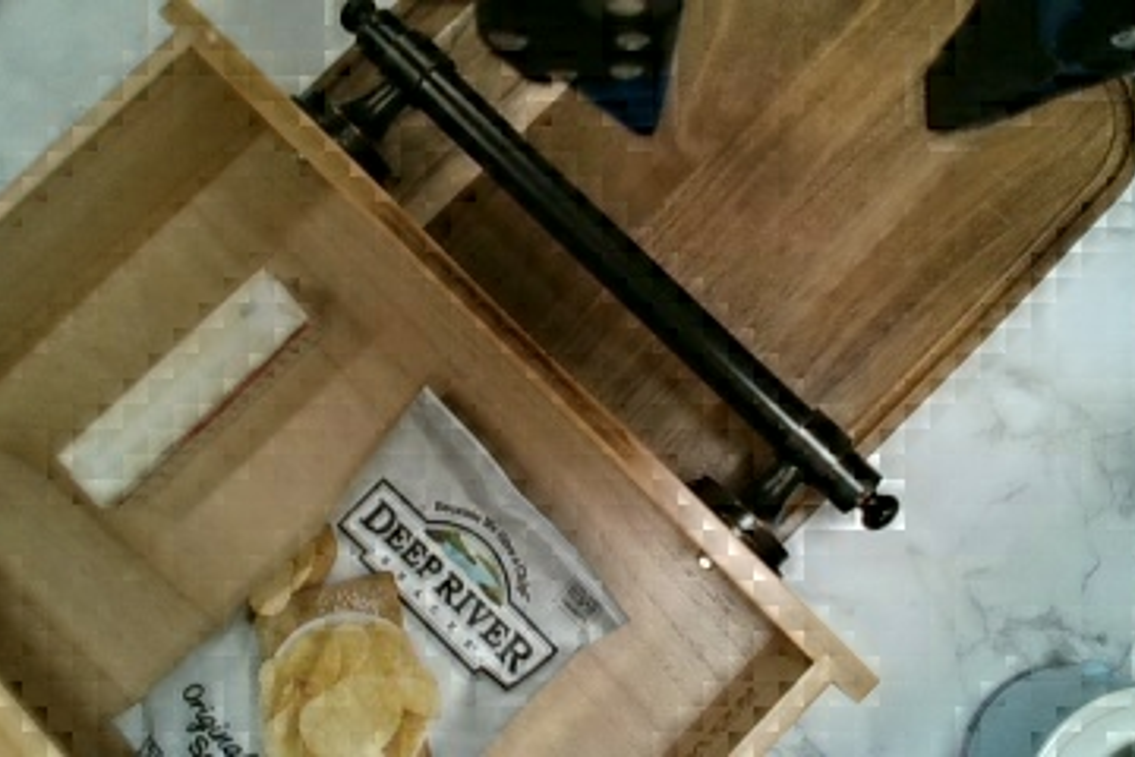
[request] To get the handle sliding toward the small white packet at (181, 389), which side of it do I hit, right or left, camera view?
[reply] right
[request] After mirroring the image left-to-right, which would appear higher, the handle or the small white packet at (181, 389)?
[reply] the handle
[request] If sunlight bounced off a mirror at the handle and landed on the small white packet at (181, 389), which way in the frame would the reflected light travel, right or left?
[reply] left
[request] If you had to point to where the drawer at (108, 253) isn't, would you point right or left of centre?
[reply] right
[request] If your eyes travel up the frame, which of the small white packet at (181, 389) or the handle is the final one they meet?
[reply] the handle
